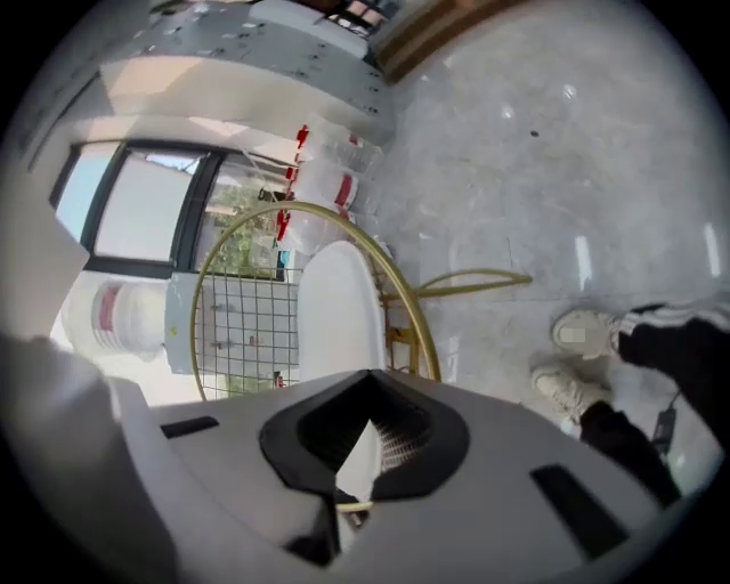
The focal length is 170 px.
### please estimate depth for pixel (340, 196)
(Unit: inches) No need to be exact.
31

### Can you measure pixel (499, 264) to pixel (367, 192)? (Unit: inches) No need to be exact.
31

### between pixel (290, 246) and pixel (243, 197) which is further from camera
pixel (243, 197)

### Give me the range from the camera to pixel (367, 192). (Unit: inches) No need to be exact.
36

### Depth of pixel (379, 184) from the viewer? (Unit: inches) No need to be exact.
36

### In three-dimensional space, how far apart are pixel (340, 196) and pixel (315, 163)? (Unit: inches) No need to be exact.
8

